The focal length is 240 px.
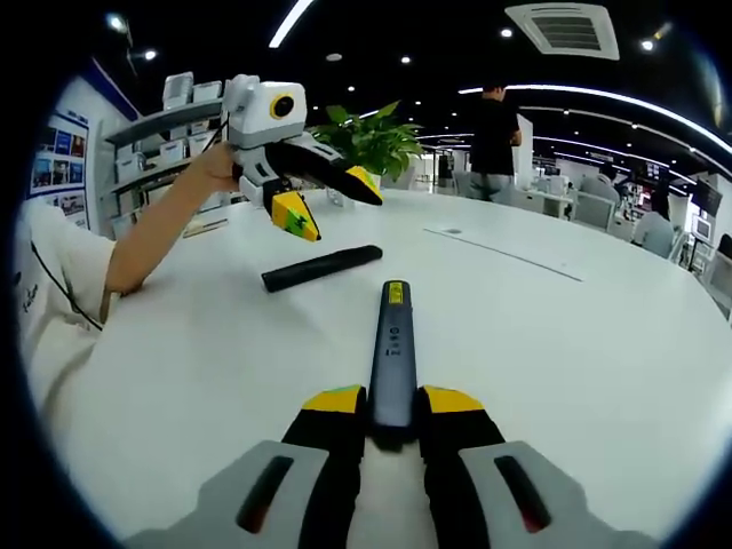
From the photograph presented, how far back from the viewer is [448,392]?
0.10 m

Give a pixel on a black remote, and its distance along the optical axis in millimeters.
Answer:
[321,267], 262 millimeters

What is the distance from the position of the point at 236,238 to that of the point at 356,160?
37.1 centimetres

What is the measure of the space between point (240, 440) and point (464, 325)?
6.76 inches

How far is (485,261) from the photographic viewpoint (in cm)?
30.2

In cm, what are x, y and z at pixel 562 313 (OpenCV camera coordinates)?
(16.8, 3.2, 18.3)

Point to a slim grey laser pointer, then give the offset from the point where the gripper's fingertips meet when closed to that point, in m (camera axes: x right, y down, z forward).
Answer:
(392, 343), offset (-0.007, -0.017, 0.014)

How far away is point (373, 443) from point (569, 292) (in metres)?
0.26

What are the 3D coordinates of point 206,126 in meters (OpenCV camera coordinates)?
(-2.608, -2.245, 2.212)

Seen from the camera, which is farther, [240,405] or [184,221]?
[184,221]

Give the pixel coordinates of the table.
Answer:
(572, 343)

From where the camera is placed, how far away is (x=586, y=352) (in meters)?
0.13

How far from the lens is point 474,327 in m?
0.18

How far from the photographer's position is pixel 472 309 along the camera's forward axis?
0.20 meters

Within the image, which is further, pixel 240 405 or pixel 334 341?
pixel 334 341

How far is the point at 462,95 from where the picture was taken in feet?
12.15

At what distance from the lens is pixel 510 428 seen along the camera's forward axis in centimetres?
9.5

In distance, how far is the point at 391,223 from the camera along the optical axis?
50.2cm

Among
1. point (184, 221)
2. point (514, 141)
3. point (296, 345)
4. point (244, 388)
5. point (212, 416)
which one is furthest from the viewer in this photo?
point (514, 141)

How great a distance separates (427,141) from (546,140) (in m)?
3.32
